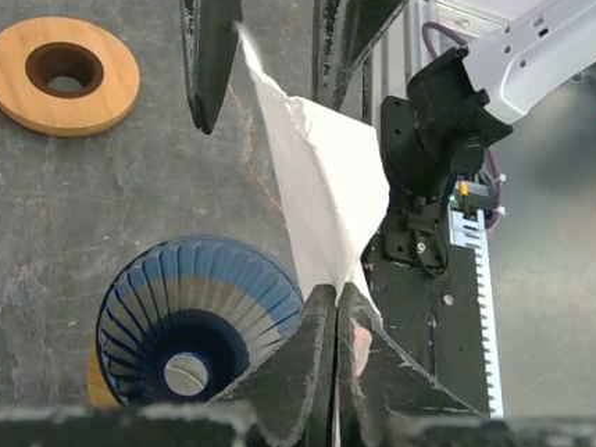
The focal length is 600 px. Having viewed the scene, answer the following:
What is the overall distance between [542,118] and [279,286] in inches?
21.89

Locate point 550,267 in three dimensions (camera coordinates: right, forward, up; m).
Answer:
(0.265, 0.611, -0.046)

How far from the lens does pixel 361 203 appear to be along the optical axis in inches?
5.85

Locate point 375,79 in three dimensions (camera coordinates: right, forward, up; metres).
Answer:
(0.088, 0.668, 0.161)

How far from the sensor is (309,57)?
65.4 cm

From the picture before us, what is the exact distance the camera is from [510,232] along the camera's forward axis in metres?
0.620

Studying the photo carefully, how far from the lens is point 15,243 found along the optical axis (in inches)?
18.23

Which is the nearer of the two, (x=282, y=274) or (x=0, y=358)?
(x=282, y=274)

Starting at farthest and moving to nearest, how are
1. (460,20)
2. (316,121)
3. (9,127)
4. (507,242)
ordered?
(460,20), (507,242), (9,127), (316,121)

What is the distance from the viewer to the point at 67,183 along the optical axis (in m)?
0.499

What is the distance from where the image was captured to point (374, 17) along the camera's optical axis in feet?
0.639

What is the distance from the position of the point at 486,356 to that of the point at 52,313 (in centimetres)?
36.4

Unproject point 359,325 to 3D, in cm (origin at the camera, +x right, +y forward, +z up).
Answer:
(1.1, 11.1, -1.9)

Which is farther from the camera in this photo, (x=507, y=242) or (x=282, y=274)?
(x=507, y=242)

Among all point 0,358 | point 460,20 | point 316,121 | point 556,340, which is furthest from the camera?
point 460,20

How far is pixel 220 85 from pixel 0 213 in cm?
34.7

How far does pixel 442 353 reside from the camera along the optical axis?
1.721 ft

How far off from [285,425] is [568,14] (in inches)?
17.30

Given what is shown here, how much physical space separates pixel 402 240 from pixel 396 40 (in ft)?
0.927

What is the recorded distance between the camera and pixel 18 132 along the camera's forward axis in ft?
1.666

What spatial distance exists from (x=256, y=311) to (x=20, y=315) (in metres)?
0.220

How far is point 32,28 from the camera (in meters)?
0.529

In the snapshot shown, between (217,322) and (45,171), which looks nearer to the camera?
(217,322)
